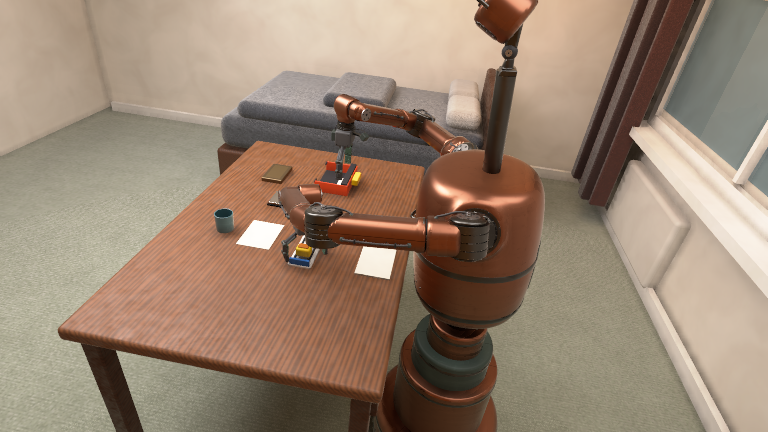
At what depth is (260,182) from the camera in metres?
2.077

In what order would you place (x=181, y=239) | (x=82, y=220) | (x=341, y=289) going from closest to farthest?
(x=341, y=289) → (x=181, y=239) → (x=82, y=220)

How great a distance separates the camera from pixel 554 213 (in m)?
3.671

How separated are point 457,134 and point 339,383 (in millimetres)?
2188

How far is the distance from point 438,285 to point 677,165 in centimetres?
206.8

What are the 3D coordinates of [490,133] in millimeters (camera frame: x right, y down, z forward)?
(290, -225, 1197)

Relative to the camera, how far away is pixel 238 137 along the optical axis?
324.5cm

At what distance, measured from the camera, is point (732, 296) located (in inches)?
83.92

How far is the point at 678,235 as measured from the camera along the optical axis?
2.585 metres

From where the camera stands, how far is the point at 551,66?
3794mm

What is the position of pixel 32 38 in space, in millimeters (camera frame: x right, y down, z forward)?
(-2951, -1490, 3692)

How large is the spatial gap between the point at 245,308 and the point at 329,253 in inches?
15.43

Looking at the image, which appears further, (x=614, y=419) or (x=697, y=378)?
(x=697, y=378)

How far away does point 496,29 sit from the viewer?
1.023 metres

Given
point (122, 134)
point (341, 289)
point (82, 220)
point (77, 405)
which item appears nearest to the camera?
point (341, 289)

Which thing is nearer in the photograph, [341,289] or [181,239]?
[341,289]

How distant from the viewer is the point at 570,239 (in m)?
3.358

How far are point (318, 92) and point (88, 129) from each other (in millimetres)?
2389

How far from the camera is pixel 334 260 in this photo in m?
1.642

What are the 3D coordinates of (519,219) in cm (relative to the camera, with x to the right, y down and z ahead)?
(35.5, 0.9, 115.3)

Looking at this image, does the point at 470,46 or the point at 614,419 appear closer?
the point at 614,419

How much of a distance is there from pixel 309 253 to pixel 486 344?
0.734 m

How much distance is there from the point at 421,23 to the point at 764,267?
299.9cm
